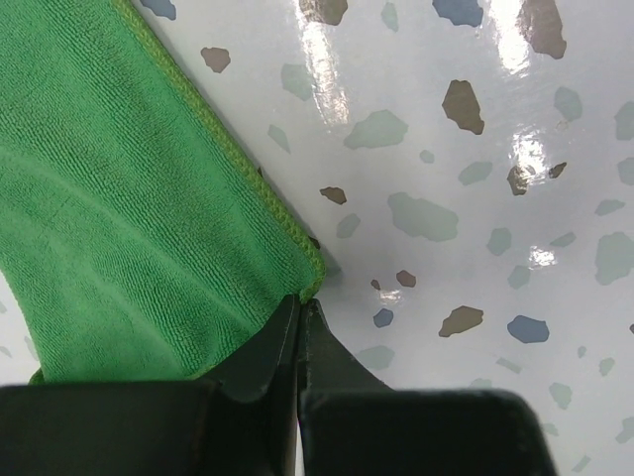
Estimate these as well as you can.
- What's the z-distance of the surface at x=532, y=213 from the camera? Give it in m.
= 0.135
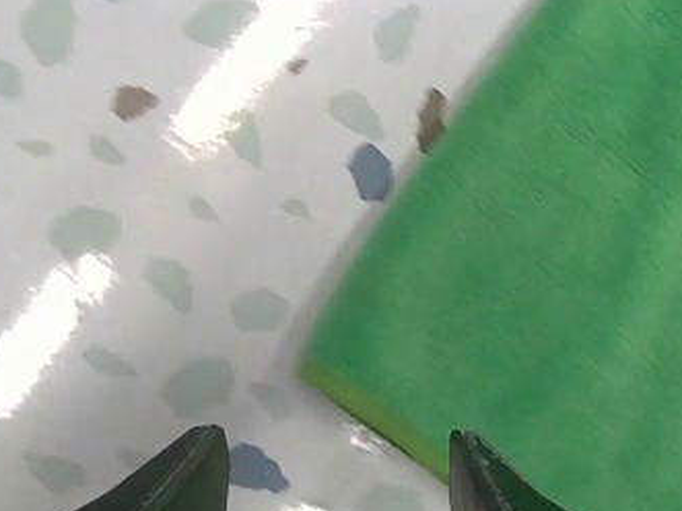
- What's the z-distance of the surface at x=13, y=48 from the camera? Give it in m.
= 0.210
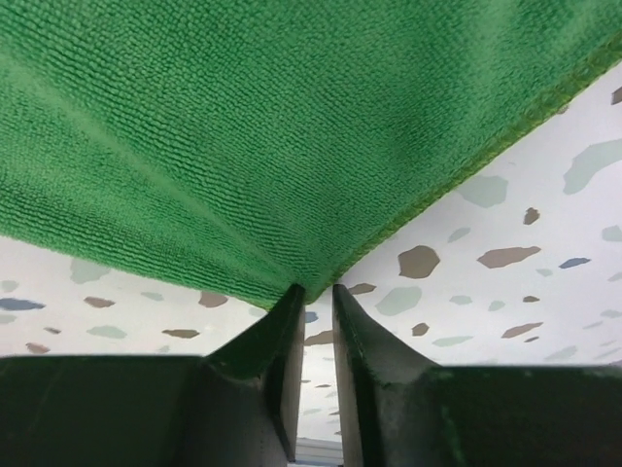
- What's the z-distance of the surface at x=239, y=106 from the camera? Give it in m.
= 0.095
